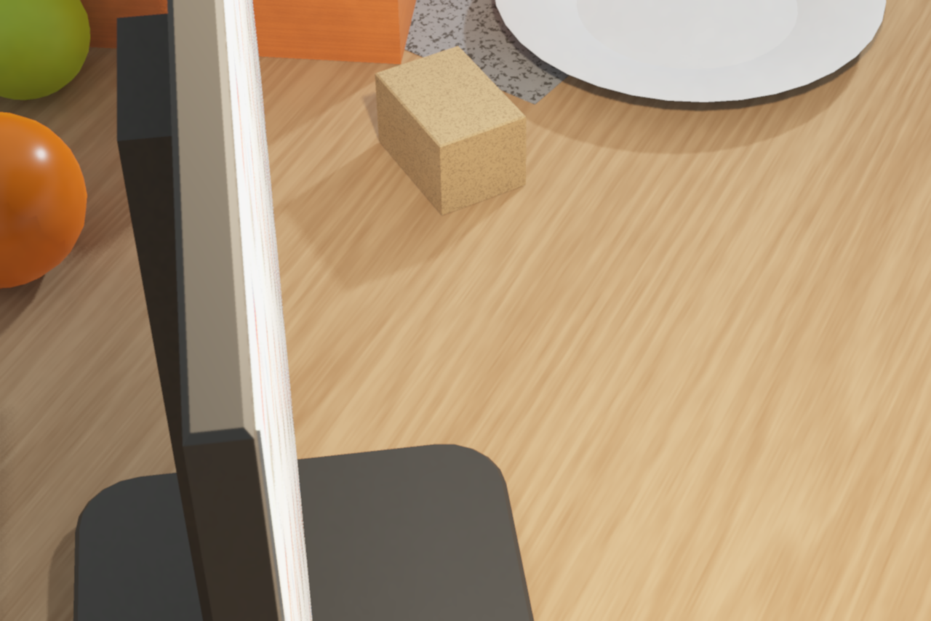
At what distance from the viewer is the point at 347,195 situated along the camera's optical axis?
0.897m

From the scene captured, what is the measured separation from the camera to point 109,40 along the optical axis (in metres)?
0.985

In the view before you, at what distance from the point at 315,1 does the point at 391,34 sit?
0.042m

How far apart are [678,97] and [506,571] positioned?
0.990 ft

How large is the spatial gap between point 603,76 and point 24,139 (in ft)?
0.947

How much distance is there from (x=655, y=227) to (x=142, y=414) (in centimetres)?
25.2

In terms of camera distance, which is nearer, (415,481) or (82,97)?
(415,481)

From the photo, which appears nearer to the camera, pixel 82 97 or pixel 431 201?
pixel 431 201

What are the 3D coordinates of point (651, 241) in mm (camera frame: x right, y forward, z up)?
(85, 870, 32)

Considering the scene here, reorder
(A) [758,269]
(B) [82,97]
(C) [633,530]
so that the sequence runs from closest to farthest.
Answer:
1. (C) [633,530]
2. (A) [758,269]
3. (B) [82,97]

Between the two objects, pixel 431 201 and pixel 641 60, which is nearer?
pixel 431 201

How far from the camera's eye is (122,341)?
827mm

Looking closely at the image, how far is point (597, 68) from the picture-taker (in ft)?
3.102

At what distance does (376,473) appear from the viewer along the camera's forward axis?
0.754 meters

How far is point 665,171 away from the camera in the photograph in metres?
0.906

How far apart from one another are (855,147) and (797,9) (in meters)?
0.113

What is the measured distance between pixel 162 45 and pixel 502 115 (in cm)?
38.0

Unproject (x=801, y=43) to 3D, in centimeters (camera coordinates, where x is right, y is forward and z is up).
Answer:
(17.2, 96.7, 13.7)

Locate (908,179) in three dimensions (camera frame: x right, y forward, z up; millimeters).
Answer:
(211, 899, 62)

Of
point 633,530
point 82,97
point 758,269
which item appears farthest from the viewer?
point 82,97

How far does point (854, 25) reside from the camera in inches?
38.11

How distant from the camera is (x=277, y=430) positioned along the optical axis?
33.3 centimetres

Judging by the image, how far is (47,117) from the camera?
0.946 m
